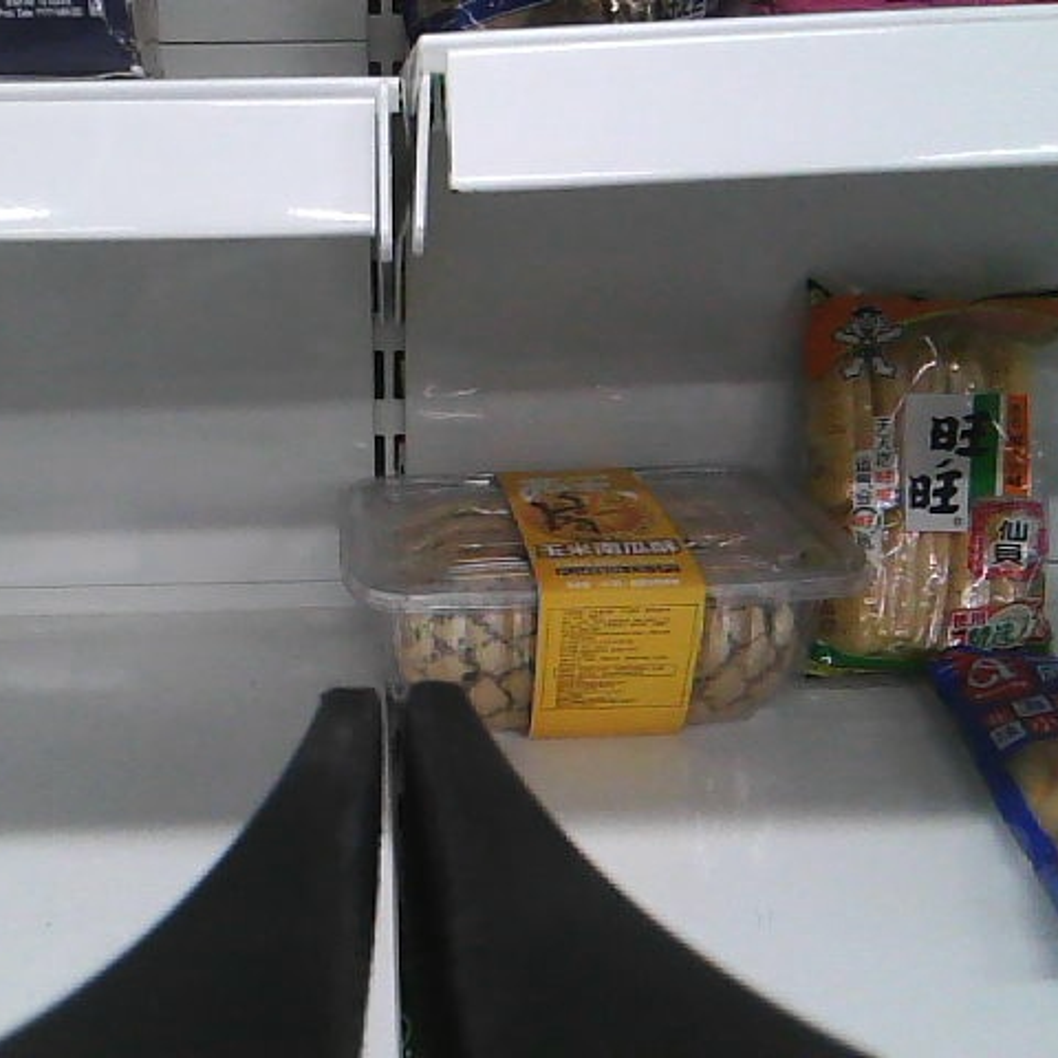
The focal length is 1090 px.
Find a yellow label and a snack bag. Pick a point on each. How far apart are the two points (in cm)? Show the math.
Yellow label: at (616, 567), depth ≈ 48.7 cm
Snack bag: at (920, 430), depth ≈ 55.8 cm
Difference in the image plane ≈ 18.0 cm
Depth difference = 55.8 − 48.7 = 7.1 cm
Total distance = √(difference in the image plane² + depth difference²) = √(18.0² + 7.1²) = 19.3 cm
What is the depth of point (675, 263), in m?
0.587
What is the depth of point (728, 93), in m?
0.217
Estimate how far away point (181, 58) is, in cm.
54.9
